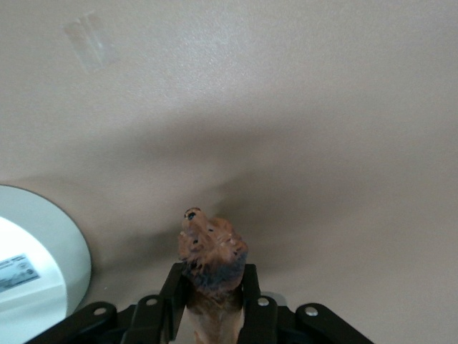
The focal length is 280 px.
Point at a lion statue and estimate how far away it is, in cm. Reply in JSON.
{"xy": [211, 269], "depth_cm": 14.7}
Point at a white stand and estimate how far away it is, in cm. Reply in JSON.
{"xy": [32, 261], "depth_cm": 16.8}
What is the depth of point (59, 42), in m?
0.161
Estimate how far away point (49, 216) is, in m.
0.176
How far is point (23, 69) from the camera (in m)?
0.163
